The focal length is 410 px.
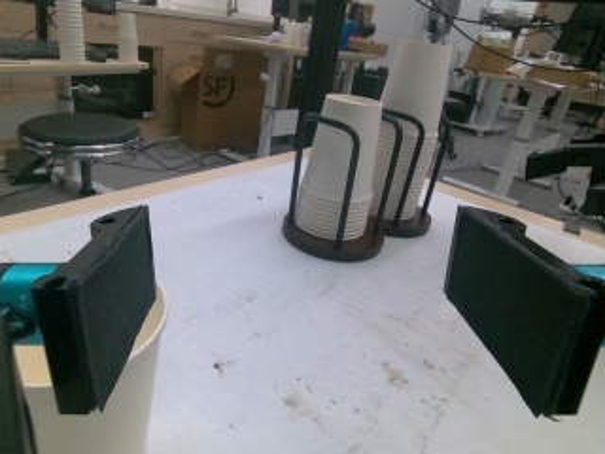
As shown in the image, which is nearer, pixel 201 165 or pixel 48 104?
pixel 48 104

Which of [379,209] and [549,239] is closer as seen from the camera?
[379,209]

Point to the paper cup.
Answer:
(129, 409)

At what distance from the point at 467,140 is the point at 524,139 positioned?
1.432 meters

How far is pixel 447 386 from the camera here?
27.8 centimetres

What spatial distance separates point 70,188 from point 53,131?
0.995m

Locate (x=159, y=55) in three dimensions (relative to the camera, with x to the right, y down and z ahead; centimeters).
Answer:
(-94.2, -112.9, 262.2)

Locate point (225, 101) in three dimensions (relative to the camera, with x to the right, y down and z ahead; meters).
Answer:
(-0.505, -0.824, 2.653)

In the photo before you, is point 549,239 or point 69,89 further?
point 69,89

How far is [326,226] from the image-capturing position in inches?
16.02

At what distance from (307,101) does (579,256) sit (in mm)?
1132

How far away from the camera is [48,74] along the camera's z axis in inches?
48.73

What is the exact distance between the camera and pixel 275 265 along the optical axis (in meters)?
0.375

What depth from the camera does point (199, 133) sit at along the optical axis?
104.36 inches

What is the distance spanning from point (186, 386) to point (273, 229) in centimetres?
22.4

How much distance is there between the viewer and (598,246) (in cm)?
55.4

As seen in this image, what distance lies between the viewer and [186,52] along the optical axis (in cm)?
271.5

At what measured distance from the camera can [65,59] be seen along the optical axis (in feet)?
4.370
